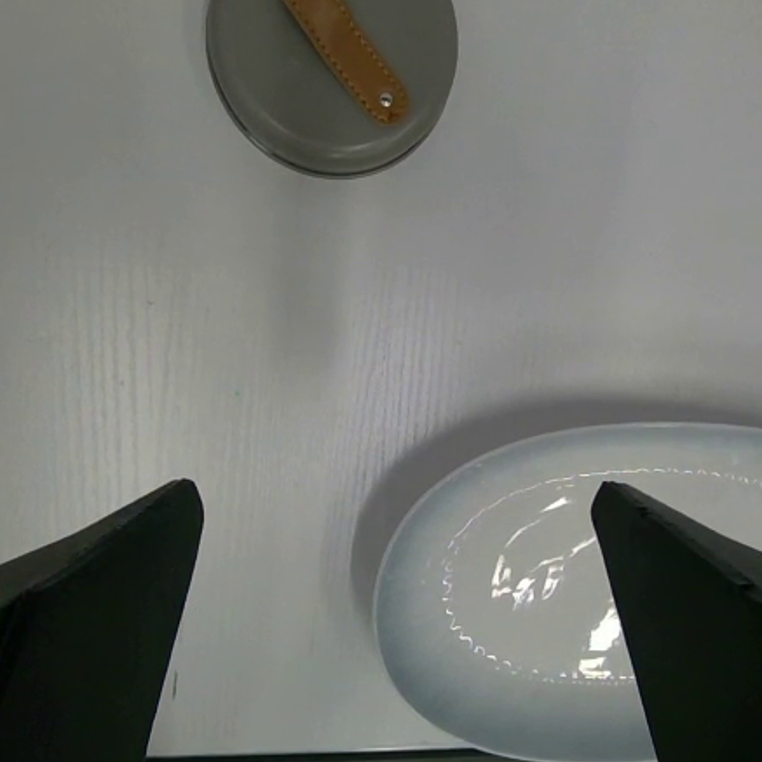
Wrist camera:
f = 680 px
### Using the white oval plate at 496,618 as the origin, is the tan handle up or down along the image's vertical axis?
up

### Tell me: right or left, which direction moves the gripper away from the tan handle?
right

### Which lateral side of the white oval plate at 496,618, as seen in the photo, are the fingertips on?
left

